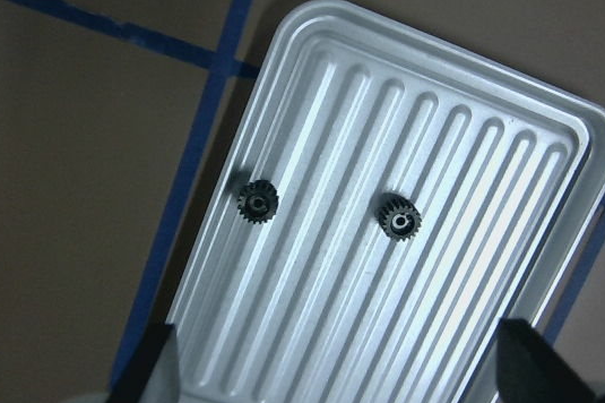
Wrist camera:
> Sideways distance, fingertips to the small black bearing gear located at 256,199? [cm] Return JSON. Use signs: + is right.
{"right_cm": -3.1}
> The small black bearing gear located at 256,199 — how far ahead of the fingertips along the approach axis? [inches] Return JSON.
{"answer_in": 3.9}
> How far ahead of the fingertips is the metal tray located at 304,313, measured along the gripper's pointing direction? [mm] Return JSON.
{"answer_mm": 112}
